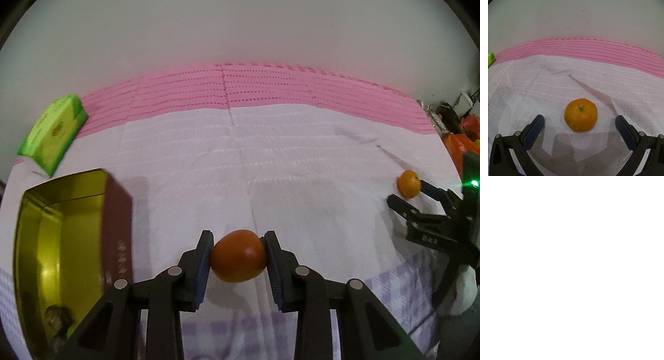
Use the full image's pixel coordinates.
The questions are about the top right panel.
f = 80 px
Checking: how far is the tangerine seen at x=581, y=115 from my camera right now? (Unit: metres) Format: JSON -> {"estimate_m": 0.090}
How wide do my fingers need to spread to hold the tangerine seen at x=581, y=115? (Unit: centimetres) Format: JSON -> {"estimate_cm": 4.1}
